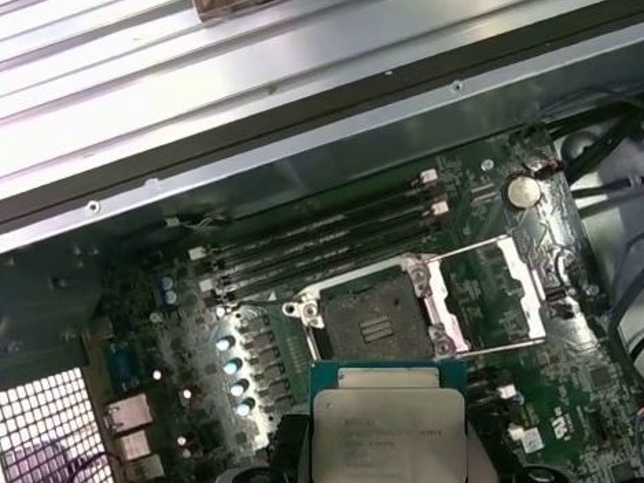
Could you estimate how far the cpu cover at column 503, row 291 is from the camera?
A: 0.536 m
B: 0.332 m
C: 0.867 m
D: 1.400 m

B

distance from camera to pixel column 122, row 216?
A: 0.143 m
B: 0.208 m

B

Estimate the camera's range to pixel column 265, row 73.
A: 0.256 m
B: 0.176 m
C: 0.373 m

C

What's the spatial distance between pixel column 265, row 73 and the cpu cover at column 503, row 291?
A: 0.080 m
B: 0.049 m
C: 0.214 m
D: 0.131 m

C

